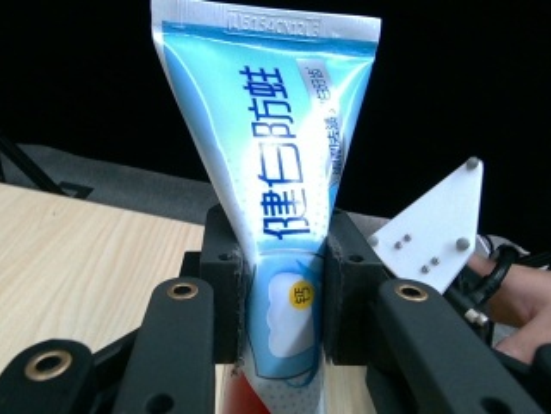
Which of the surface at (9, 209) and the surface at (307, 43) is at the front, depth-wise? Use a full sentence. The nearer to the camera, of the surface at (9, 209) and the surface at (307, 43), is the surface at (307, 43).
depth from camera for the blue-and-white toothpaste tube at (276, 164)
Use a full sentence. The blue-and-white toothpaste tube at (276, 164) has a depth from the camera of 8.7 centimetres.
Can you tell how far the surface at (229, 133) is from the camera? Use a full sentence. Seen from the camera, the surface at (229, 133) lies at a depth of 8.6 centimetres.
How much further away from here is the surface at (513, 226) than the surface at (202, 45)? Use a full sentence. The camera's distance to the surface at (513, 226) is greater than its distance to the surface at (202, 45) by 128.7 centimetres.
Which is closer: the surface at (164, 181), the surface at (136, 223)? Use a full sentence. Looking at the surface at (164, 181) and the surface at (136, 223), what sits nearer the lens is the surface at (136, 223).
